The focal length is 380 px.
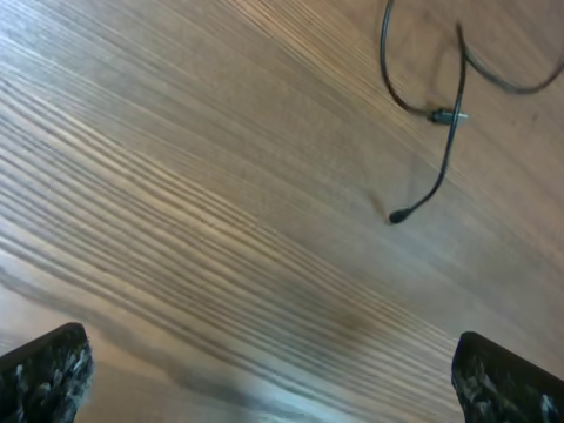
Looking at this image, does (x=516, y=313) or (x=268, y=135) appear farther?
(x=516, y=313)

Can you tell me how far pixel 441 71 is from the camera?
33.2cm

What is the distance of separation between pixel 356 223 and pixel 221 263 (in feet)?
0.40

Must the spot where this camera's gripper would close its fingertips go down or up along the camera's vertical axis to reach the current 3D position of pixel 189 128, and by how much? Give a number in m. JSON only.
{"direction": "up", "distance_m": 0.093}

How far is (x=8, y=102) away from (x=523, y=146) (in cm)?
43.6

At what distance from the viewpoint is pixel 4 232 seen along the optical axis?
24.5 centimetres

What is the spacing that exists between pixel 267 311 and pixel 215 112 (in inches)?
6.55

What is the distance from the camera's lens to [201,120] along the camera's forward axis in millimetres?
273

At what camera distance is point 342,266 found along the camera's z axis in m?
0.34

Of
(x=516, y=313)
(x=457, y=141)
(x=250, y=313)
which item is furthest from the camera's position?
(x=516, y=313)

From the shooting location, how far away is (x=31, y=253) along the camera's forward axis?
0.828 ft

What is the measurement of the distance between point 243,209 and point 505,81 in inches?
10.83

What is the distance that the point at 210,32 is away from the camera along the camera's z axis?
0.865ft

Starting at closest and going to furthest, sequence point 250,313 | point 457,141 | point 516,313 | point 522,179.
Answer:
point 250,313
point 457,141
point 522,179
point 516,313

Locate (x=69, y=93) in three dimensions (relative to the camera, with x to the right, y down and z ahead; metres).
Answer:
(-0.137, -0.076, 0.242)

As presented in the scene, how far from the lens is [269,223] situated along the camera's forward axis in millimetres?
306

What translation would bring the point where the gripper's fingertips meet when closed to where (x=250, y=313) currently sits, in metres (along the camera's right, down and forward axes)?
(-0.024, 0.050, 0.220)

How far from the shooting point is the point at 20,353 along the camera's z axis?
2.88 inches

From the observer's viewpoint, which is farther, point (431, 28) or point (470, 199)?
point (470, 199)

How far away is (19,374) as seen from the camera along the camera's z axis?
0.07 m

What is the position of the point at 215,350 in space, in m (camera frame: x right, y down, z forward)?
(-0.055, 0.114, 0.311)

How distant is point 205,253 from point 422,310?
226 millimetres

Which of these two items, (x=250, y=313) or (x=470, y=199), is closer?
(x=250, y=313)

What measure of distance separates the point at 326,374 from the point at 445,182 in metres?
0.21

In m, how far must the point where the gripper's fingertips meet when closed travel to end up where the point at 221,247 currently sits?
0.21

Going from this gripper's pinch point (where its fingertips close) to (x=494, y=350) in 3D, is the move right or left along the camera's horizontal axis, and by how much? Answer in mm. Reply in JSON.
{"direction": "right", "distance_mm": 48}

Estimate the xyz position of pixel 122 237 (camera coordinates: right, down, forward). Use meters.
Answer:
(-0.114, 0.019, 0.270)
